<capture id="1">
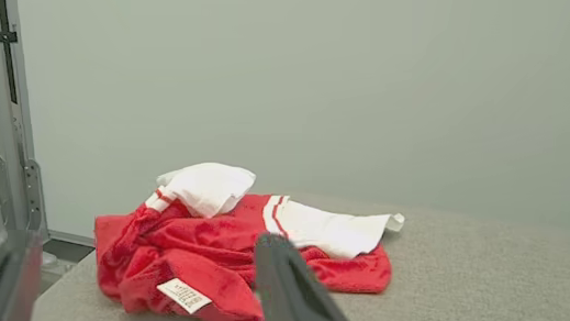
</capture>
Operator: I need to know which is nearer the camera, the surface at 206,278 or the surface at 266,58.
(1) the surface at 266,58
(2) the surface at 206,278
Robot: 2
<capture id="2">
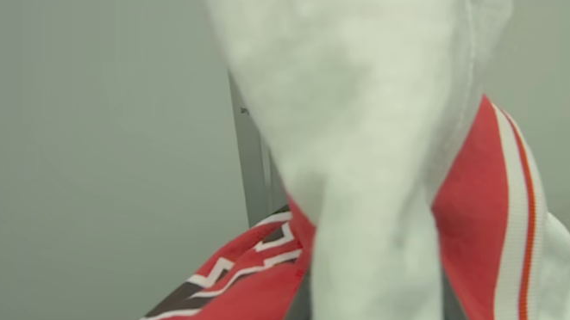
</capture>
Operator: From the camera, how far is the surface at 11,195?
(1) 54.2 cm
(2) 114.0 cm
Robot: 1
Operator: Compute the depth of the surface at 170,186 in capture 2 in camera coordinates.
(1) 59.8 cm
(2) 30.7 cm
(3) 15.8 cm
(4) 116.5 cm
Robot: 1
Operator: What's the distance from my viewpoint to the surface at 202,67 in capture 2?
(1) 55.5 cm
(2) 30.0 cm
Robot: 1
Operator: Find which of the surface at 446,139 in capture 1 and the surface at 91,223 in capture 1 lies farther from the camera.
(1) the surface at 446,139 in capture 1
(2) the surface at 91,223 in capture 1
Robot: 2
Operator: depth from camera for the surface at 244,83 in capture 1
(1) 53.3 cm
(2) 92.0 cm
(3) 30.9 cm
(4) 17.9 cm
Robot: 2
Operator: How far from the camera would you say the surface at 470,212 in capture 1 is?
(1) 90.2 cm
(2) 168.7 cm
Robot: 1
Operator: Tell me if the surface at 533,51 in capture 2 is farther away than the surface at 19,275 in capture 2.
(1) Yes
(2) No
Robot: 1
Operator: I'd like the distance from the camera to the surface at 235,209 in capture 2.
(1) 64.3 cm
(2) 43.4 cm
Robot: 1
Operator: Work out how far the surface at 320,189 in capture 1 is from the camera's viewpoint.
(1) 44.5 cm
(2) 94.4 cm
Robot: 2
